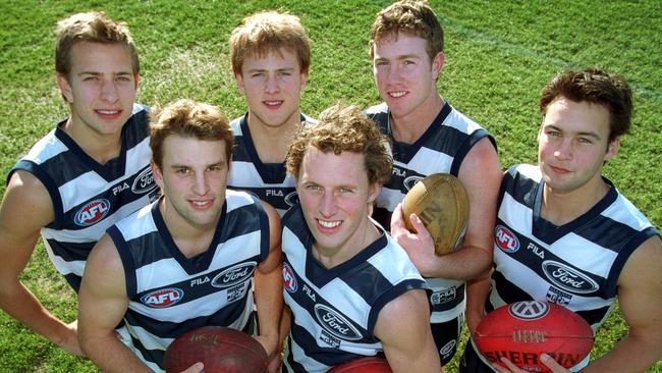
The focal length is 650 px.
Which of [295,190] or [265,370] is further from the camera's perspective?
[295,190]

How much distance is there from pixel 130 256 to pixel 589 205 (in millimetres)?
2164

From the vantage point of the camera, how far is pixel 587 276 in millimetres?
3061

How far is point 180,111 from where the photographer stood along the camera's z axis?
3.04m

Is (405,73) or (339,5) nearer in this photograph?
(405,73)

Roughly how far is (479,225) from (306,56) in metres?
1.40

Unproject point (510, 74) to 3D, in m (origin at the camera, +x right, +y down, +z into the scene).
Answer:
(1.97, -1.22, 7.15)

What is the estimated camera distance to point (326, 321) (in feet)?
9.77

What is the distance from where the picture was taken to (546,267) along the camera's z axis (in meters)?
3.21

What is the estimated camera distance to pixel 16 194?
3.21 meters

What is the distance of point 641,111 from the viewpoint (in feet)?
22.0

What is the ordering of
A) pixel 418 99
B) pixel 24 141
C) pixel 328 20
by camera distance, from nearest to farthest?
pixel 418 99 → pixel 24 141 → pixel 328 20

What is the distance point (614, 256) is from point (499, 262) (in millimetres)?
617

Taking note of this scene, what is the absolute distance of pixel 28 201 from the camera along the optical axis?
10.6 feet

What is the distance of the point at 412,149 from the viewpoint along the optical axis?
3.57 m

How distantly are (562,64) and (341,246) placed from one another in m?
5.29

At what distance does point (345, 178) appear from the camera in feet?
9.31

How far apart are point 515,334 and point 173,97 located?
488 cm

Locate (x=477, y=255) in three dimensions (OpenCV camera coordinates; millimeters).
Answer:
(754, 355, 3367)

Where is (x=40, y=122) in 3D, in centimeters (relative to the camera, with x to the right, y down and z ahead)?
(-292, -64, 655)

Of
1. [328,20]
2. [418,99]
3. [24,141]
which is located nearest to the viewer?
[418,99]

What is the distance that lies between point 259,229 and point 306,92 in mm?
3856
